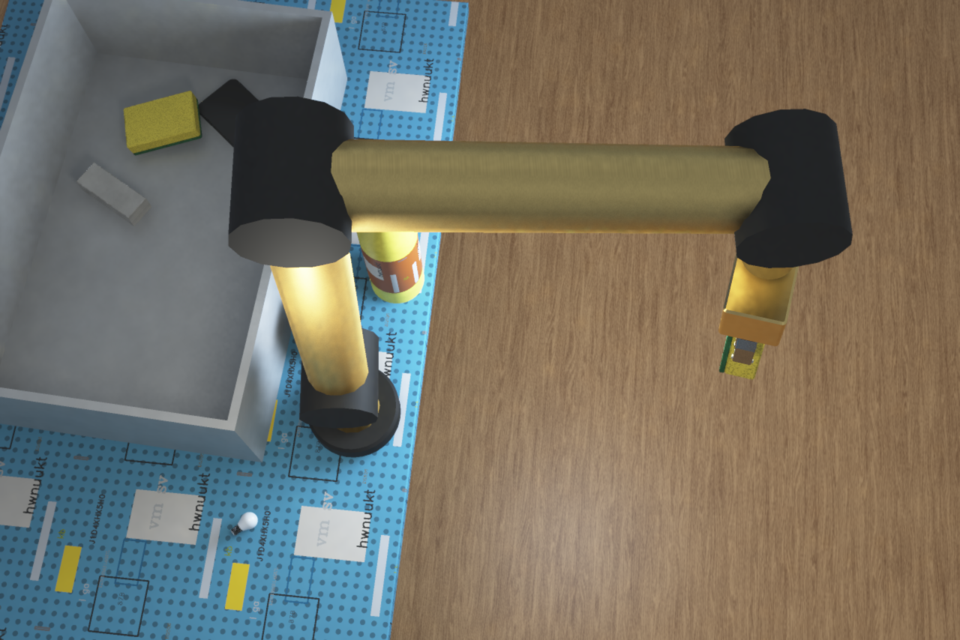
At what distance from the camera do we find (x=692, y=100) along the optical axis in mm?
2707

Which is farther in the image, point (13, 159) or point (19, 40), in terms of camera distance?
point (19, 40)

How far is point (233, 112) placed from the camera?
1.666 m

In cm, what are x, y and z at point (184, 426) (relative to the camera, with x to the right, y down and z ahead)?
(-35.8, 12.9, 135.1)

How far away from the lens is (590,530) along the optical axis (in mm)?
2355

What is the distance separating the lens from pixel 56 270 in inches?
62.61

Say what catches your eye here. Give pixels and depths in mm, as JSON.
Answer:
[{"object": "sponge", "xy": [162, 123], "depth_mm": 1629}]

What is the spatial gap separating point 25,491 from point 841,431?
5.503 ft

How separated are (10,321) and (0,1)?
1.613 m

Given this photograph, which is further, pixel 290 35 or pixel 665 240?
pixel 665 240

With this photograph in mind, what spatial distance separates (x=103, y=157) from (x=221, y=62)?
22.5 centimetres

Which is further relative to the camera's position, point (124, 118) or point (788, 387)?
point (788, 387)

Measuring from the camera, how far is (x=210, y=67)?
1.702 m

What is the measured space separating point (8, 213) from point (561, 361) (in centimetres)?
129.6

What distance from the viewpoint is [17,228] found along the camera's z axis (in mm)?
1539

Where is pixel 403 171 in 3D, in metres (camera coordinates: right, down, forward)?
(-0.058, -0.114, 0.855)

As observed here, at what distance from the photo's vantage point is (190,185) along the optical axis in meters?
1.634

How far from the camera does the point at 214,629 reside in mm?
1421
